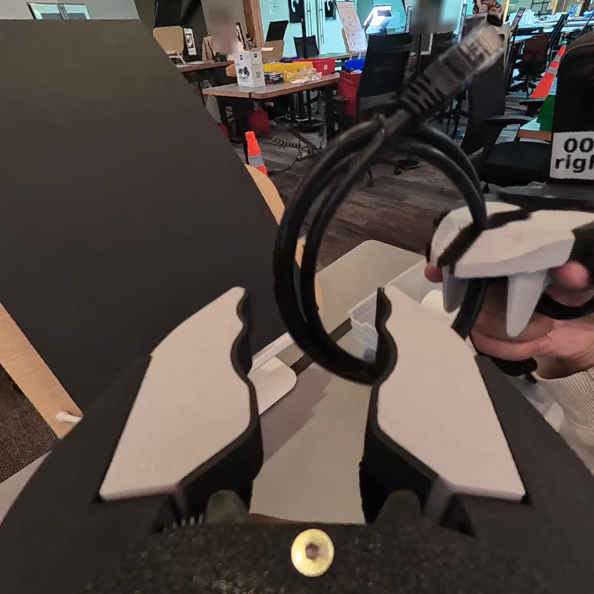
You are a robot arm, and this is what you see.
- If you measured from the camera, would the spot at pixel (3, 442) or the tabletop at (307, 406) be closer?
A: the tabletop at (307, 406)
B: the spot at pixel (3, 442)
- A: the tabletop at (307, 406)
- How far does the spot at pixel (231, 276) lie from the point of view of this shot?
A: 69 centimetres
B: 25 centimetres
C: 113 centimetres
D: 41 centimetres
- D: 41 centimetres
- Judging from the image, how far is the tabletop at (307, 406) from the spot at pixel (356, 276)?
A: 36 centimetres
B: 21 centimetres
- A: 36 centimetres
